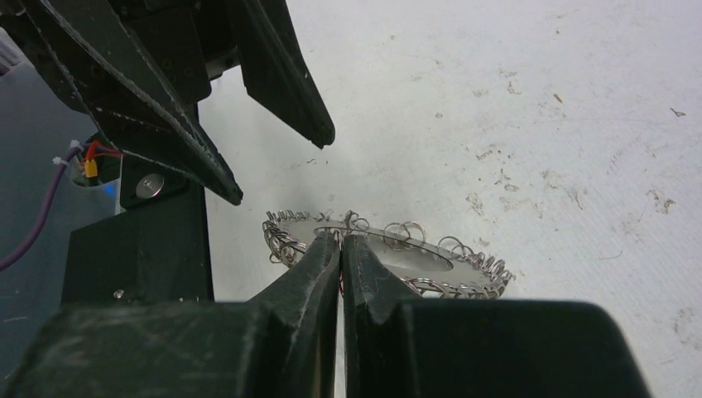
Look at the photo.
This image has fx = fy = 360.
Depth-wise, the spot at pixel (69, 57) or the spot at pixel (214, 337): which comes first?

The spot at pixel (214, 337)

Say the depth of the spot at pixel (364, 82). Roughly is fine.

39 centimeters

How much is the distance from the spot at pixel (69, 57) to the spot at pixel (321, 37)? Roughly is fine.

34 centimeters

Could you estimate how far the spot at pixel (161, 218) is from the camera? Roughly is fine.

34 centimeters

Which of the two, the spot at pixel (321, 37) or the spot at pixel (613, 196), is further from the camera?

The spot at pixel (321, 37)

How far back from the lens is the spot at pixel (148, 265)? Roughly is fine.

31 centimeters

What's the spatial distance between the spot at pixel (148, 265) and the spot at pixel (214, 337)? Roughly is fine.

33 centimeters

